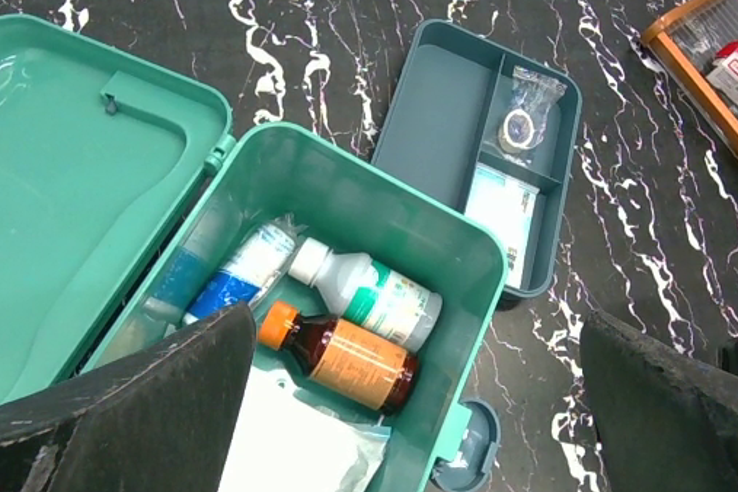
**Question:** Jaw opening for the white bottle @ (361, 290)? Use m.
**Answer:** Just about 0.042 m.

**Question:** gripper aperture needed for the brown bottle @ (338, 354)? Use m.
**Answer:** My estimate is 0.039 m.

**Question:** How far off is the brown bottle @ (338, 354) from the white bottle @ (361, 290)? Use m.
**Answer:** My estimate is 0.043 m.

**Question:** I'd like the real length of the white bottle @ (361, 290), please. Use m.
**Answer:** That's around 0.099 m.

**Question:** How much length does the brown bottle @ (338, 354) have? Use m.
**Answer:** It's about 0.100 m long.

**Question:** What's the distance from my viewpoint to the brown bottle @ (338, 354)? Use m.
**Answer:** 0.346 m or so.

